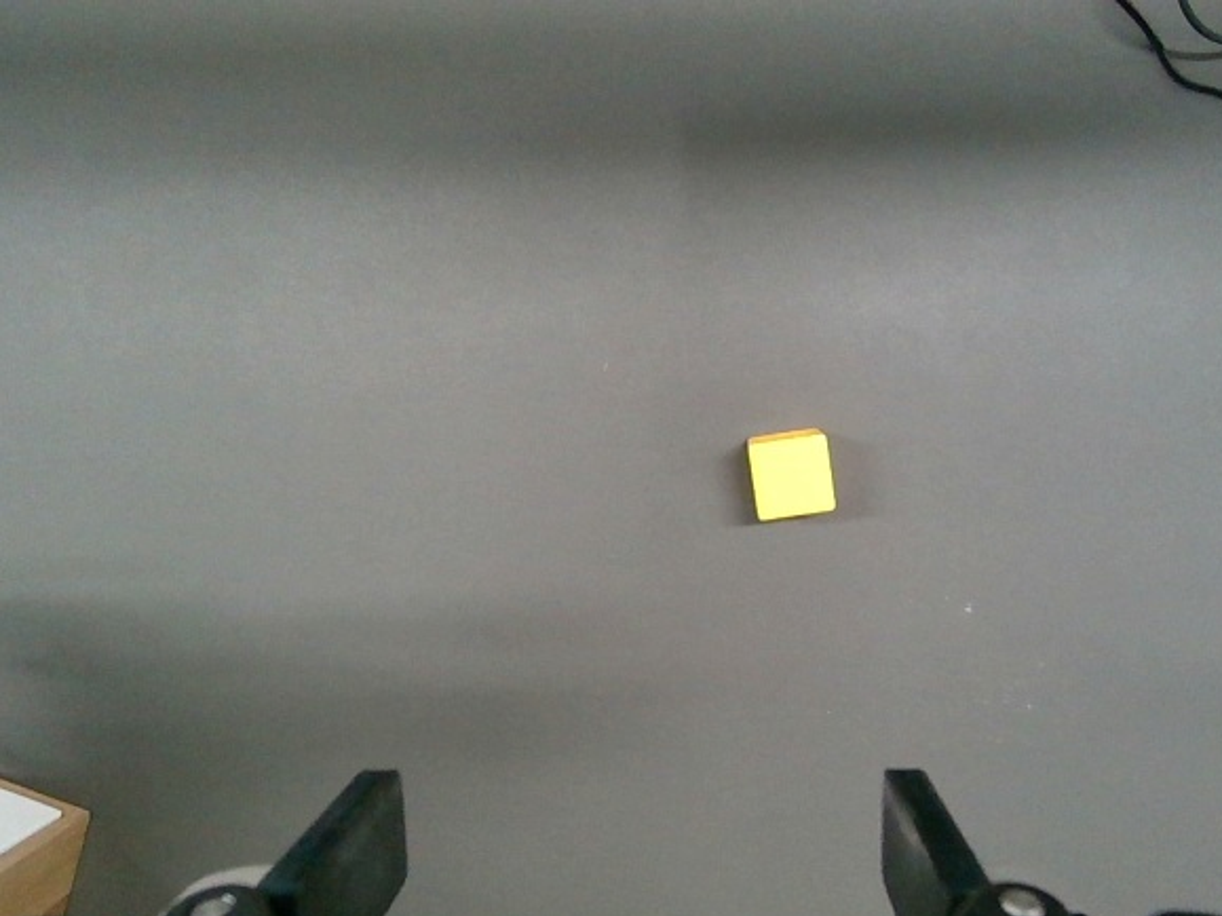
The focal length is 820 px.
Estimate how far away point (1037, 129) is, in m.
0.530
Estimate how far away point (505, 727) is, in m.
0.617
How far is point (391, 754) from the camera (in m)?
0.626
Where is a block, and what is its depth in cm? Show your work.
Pixel: (790, 475)
Opposite edges: (785, 431), (797, 518)
Size in the image = sqrt((797 - 785)**2 + (518 - 431)**2) = 88 px
True size ~ 5.7 cm
Depth = focal length * true size / size in the image = 820 * 5.7 / 88 = 53.1 cm
